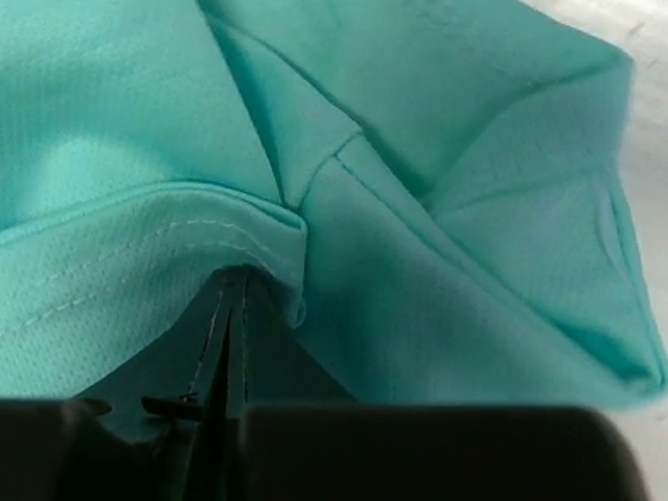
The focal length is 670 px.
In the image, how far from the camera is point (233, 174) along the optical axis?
0.126m

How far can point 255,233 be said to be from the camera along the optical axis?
5.06 inches

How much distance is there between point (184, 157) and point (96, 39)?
0.087 ft

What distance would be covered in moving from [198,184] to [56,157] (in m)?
0.028

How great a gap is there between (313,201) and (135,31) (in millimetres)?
46

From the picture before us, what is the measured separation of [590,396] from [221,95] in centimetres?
9.3

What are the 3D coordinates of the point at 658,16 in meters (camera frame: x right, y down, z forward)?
(0.059, -0.043, 0.125)

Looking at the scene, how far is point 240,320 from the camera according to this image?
0.362 ft

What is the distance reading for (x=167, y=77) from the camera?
4.68 inches

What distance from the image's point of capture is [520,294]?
13.3 centimetres

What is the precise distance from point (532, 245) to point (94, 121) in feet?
0.281

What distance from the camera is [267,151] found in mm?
131

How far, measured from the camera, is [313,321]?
0.141 meters

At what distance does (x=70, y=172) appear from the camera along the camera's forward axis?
122mm

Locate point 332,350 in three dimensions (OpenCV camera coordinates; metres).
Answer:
(-0.001, 0.021, 0.142)

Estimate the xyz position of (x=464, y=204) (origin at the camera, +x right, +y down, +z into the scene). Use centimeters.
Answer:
(2.5, -0.9, 13.0)

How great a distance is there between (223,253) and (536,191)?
0.197ft

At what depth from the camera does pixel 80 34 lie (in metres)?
0.114
